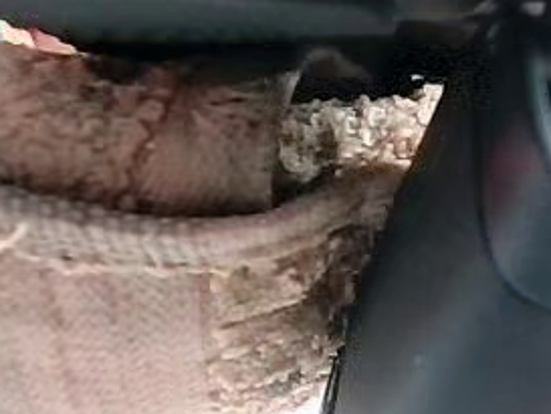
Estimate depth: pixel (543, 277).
5.7 centimetres
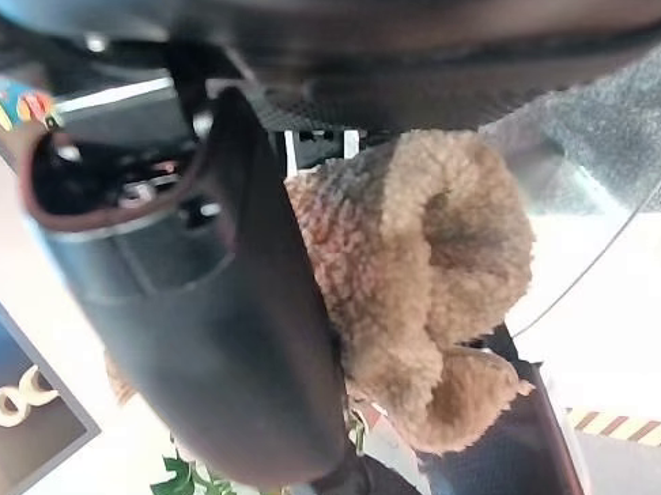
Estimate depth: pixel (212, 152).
5.5 centimetres
